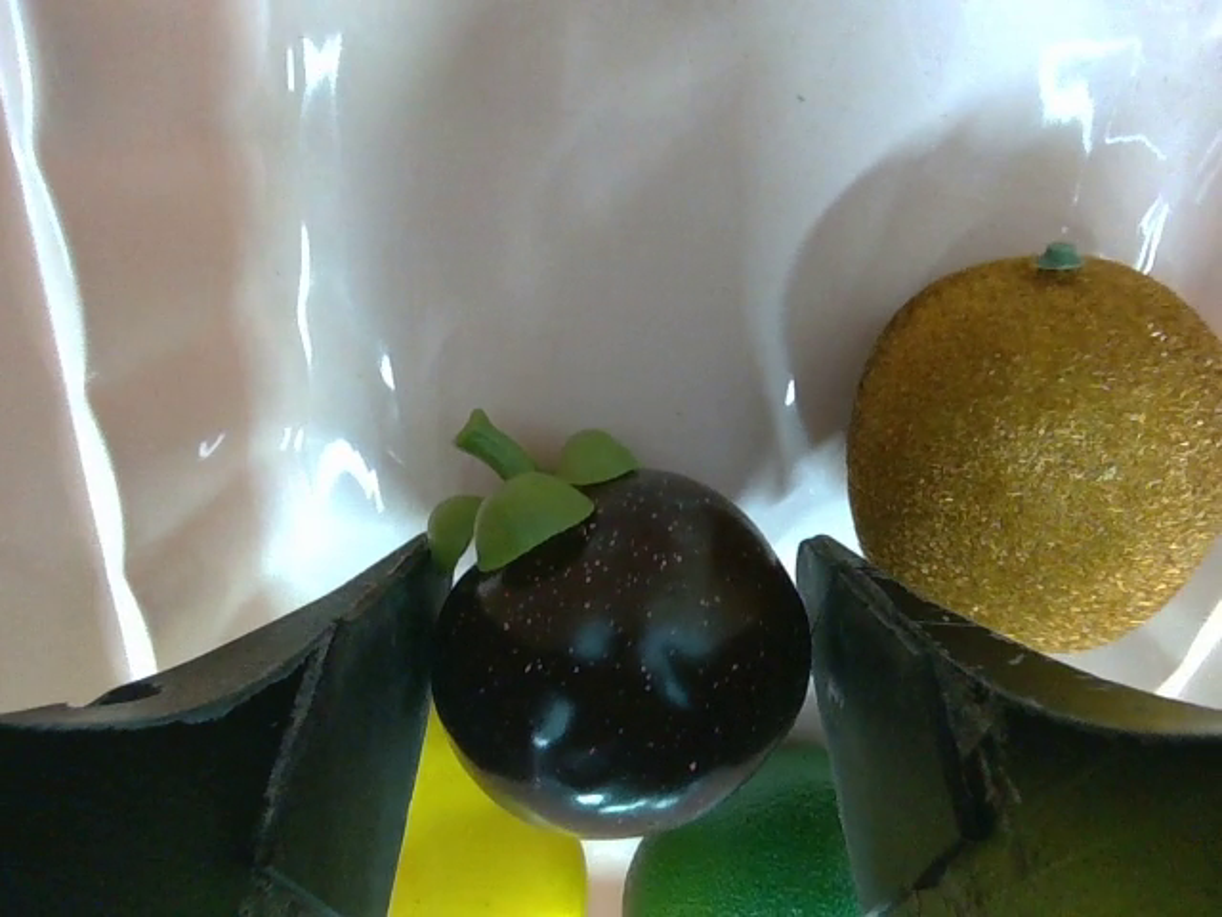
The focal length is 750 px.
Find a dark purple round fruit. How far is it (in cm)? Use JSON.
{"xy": [621, 673], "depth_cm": 11.3}
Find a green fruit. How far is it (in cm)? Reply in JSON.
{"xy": [766, 854], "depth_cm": 16.5}
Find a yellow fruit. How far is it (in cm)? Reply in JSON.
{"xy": [472, 860], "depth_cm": 15.8}
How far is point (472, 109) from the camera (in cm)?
12.0
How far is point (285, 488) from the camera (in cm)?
15.2
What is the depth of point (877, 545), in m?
0.140
